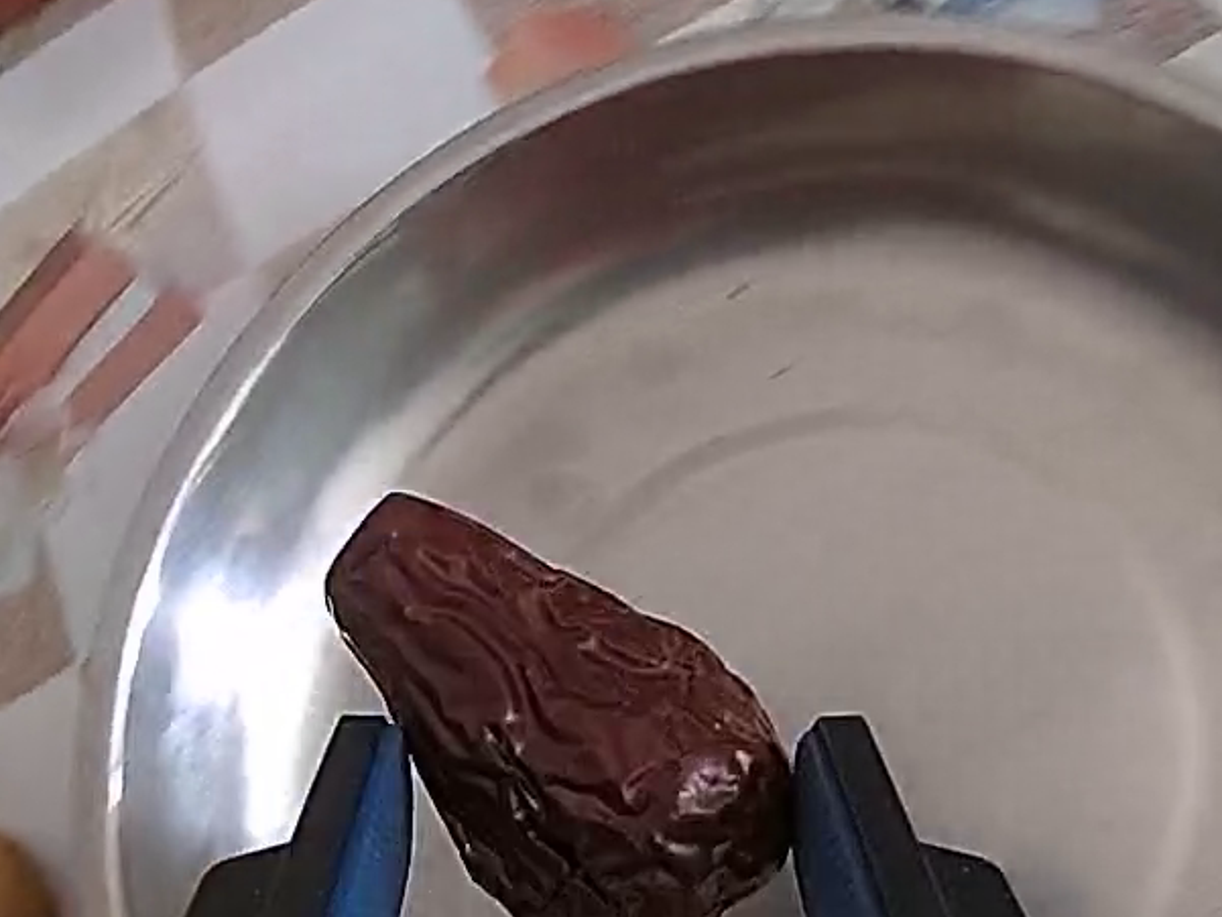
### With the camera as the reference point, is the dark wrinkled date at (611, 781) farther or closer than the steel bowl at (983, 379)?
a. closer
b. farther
a

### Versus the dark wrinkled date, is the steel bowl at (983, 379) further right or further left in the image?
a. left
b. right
b

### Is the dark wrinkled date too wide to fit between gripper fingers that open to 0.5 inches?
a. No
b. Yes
b

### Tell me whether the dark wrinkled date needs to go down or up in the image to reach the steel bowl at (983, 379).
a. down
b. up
b

